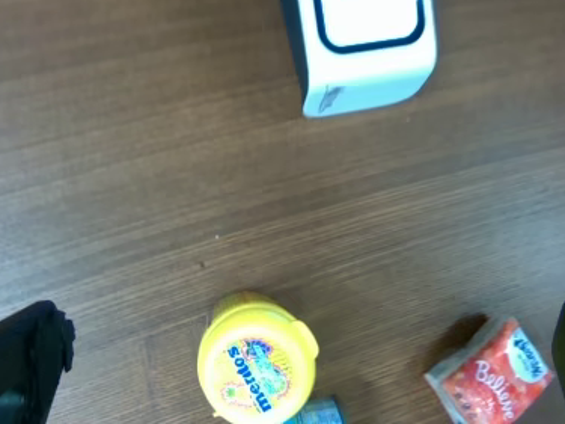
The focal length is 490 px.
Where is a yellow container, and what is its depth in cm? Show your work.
Position in the image: (258, 346)
Opposite edges: (198, 358), (314, 358)
Size in the image = 314 − 198 = 116 px
Physical size ≈ 5.5 cm
Depth = focal length × physical size / size in the image = 490 × 5.5 / 116 = 23.2 cm
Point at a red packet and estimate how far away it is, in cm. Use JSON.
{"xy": [488, 380], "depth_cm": 31.2}
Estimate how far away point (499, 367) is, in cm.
31.5
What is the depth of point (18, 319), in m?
0.083
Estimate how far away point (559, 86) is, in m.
0.408
